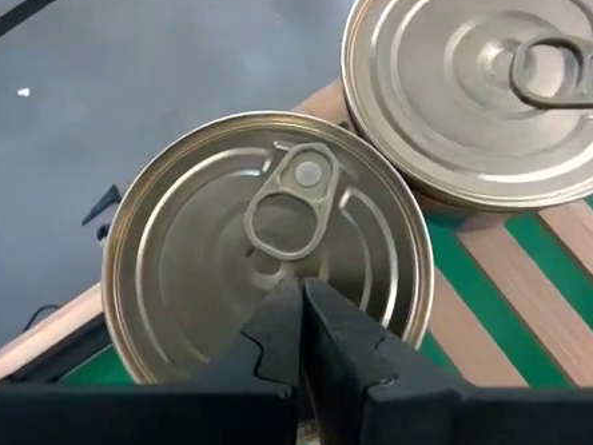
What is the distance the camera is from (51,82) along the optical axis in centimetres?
134.2

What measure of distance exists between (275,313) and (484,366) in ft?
0.882

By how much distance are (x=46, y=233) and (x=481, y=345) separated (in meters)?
1.272

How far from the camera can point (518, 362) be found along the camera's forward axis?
0.302 meters

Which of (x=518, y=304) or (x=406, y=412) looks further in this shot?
(x=518, y=304)

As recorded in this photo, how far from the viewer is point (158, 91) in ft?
4.297

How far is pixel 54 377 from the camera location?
1.007 feet

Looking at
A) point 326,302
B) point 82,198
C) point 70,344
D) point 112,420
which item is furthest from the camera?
point 82,198

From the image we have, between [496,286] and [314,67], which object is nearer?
[496,286]

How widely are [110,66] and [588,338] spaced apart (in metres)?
1.429

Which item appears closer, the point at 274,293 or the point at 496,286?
the point at 274,293

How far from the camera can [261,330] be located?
0.075m

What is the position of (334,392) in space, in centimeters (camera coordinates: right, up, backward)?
(0.6, -2.9, -7.5)

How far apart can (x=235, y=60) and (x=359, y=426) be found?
4.507 ft

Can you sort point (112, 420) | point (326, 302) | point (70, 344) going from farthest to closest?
point (70, 344)
point (326, 302)
point (112, 420)

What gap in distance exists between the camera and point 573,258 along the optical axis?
314mm

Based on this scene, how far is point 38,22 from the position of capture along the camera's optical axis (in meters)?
1.395

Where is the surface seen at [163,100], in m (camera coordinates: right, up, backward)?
(-0.410, 0.374, -1.302)

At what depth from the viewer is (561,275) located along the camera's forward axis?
12.30 inches

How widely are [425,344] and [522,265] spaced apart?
89 mm

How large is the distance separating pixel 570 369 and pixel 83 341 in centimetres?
34.0

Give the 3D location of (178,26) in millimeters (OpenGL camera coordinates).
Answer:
(-379, 628, -1356)

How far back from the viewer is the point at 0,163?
129.0 centimetres
